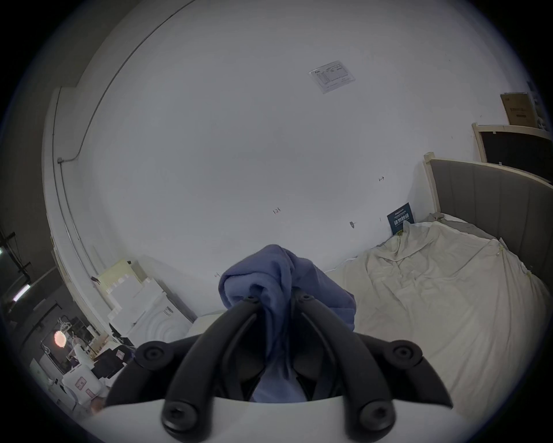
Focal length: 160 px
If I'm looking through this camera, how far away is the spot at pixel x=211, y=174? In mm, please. 888 mm
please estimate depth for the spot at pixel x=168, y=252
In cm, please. 113.1 cm
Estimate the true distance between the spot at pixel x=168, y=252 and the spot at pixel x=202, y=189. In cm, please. 64.5 cm
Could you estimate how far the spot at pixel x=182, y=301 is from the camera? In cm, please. 131.6 cm
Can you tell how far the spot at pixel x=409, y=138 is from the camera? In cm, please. 66.0 cm
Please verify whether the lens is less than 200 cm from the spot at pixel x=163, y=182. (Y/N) Y
